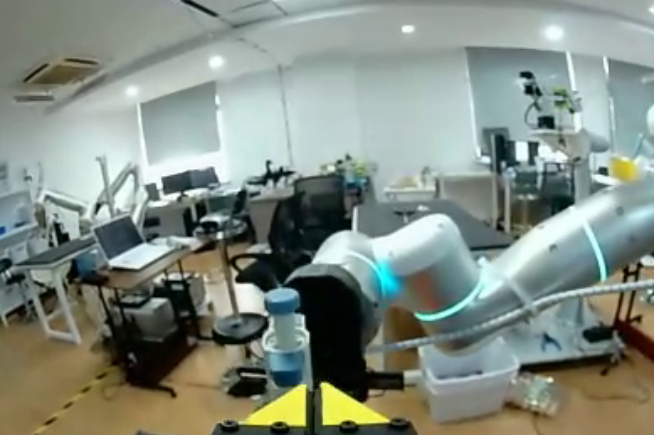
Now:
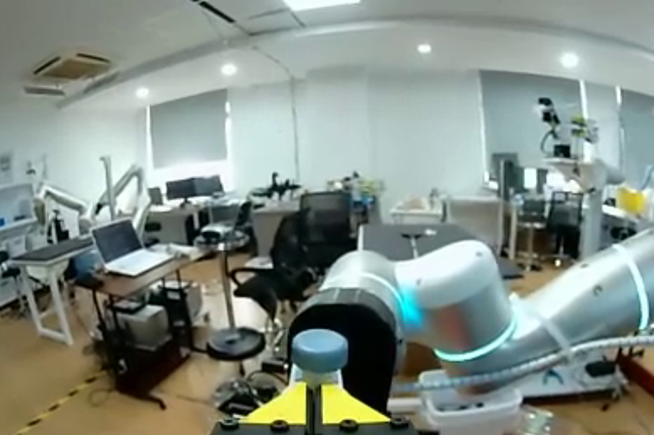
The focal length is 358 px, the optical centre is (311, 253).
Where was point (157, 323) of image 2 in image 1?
[162, 315]
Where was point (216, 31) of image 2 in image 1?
[200, 26]
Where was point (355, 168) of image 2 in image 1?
[347, 151]
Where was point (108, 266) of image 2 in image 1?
[111, 262]
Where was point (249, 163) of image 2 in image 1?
[243, 153]
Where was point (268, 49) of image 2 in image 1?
[253, 40]
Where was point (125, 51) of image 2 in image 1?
[112, 52]
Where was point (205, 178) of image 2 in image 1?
[200, 171]
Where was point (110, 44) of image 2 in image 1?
[97, 47]
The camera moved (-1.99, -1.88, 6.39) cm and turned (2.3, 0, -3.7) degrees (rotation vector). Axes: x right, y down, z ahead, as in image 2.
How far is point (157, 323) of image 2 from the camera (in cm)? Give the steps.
Same point in image 1: (162, 315)
Lens distortion: too large to triangulate
Depth by eye: about 228.5 cm
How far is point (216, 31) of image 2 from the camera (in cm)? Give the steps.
Same point in image 1: (200, 26)
Lens distortion: too large to triangulate
Depth by eye: about 288.6 cm
